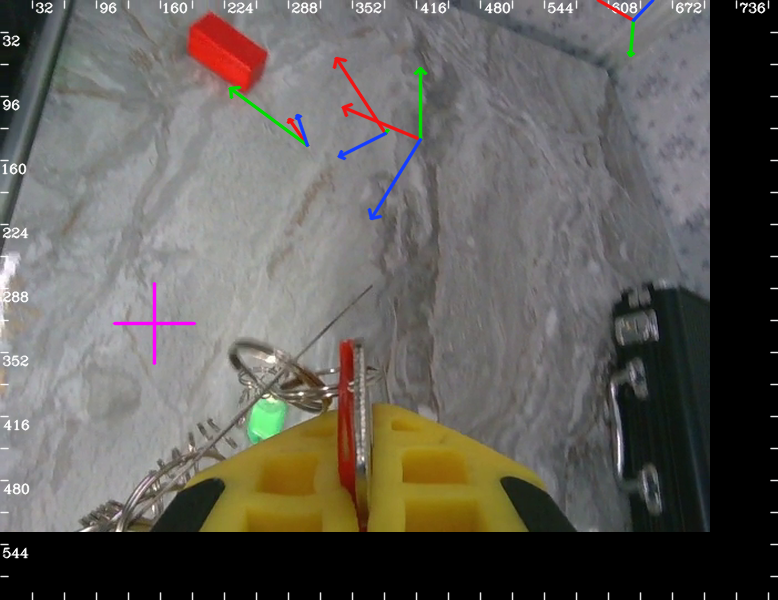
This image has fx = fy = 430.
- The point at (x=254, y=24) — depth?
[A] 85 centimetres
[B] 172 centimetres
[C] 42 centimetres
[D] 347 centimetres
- C
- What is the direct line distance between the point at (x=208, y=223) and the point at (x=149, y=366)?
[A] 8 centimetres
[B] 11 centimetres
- B
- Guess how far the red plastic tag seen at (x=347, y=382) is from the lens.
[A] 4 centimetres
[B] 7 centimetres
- B
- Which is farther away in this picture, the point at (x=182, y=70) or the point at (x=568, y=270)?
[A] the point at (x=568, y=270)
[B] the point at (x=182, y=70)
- A
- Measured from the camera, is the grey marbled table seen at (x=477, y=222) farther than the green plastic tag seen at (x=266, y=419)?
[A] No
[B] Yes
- B
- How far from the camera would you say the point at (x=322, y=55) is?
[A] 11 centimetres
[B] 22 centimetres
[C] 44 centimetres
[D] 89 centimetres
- C
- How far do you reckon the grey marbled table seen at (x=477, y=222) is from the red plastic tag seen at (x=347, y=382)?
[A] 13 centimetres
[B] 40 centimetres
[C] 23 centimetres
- B
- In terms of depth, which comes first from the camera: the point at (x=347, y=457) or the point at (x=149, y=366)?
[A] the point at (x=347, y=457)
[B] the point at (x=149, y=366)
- A
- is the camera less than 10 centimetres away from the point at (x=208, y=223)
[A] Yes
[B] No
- B
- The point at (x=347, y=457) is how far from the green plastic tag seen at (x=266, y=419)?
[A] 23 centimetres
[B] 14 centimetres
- A
